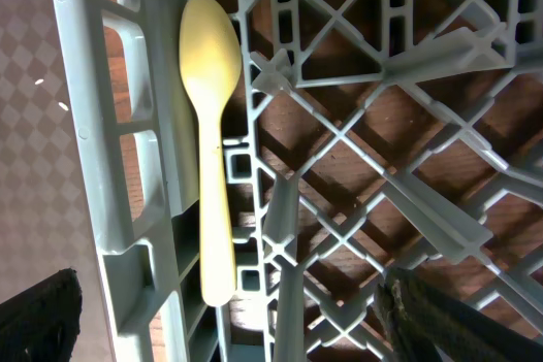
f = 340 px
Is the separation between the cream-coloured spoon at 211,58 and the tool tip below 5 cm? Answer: no
